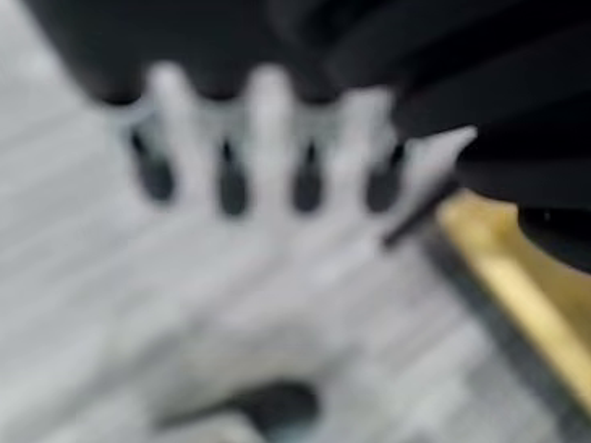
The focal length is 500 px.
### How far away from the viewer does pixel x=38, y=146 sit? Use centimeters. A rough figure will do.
55

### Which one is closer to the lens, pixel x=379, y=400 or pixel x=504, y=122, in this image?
pixel x=504, y=122

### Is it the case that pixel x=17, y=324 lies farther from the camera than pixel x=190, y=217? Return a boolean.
False

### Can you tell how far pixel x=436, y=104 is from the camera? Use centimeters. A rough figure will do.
8

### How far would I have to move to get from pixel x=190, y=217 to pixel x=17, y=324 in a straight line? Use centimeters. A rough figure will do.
20

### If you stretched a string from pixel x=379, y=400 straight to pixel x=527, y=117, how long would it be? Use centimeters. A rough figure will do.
49

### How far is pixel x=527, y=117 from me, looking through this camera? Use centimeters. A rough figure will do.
9

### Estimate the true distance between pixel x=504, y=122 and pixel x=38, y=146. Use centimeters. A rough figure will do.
56

